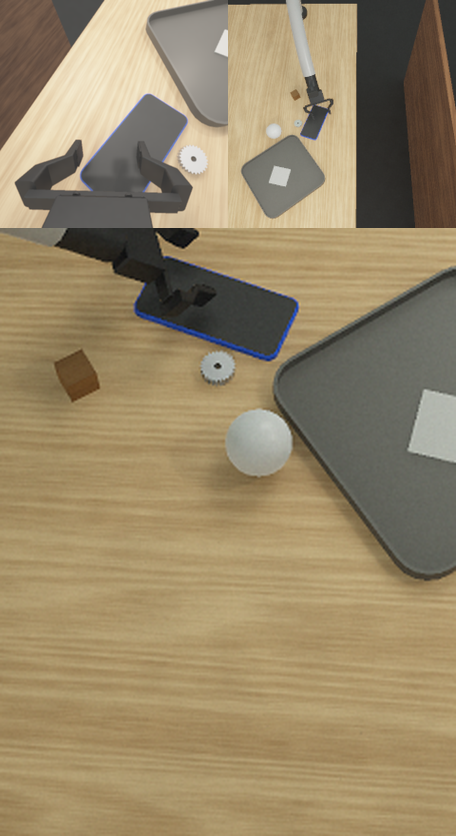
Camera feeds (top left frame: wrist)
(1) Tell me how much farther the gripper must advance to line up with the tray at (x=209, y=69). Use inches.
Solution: About 4.1 inches along the axis.
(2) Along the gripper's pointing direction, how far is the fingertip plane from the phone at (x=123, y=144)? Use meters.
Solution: 0.016 meters in the pointing direction.
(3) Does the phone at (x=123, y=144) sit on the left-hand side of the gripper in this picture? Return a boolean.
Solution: false
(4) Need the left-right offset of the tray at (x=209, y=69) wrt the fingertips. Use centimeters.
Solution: About 15.6 centimeters right, I think.
